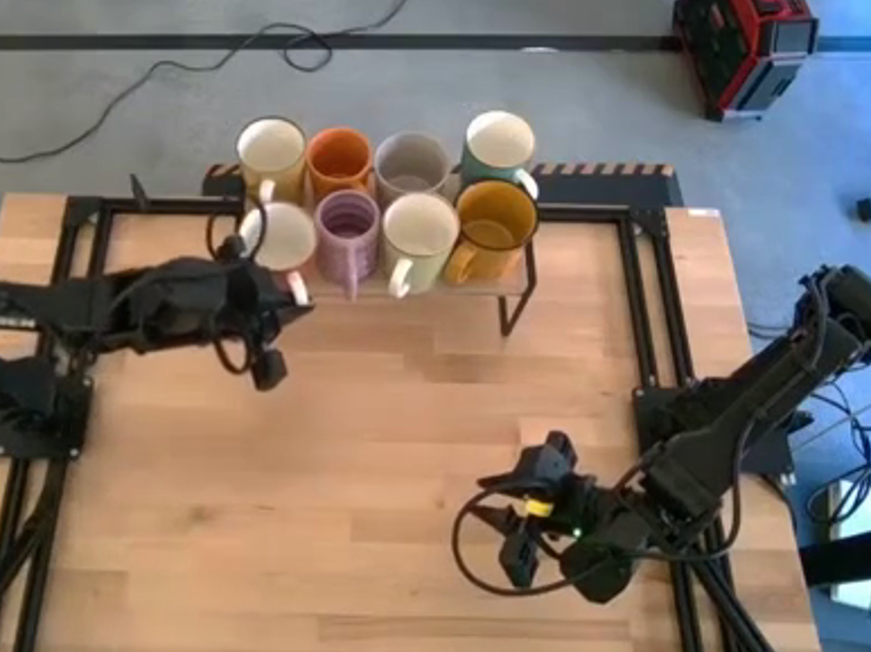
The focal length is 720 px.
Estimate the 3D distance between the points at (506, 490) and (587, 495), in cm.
11.8
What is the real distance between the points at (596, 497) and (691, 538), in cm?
9.8
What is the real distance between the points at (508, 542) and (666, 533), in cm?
15.5
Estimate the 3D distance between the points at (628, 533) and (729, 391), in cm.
30.8
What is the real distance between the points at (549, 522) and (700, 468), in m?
0.168
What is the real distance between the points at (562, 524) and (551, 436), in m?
0.111
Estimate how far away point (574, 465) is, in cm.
83.9
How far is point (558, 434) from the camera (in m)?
0.831
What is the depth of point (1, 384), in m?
0.877
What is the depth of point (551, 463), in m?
0.753
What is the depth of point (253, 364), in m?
0.814
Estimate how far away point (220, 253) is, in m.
0.852
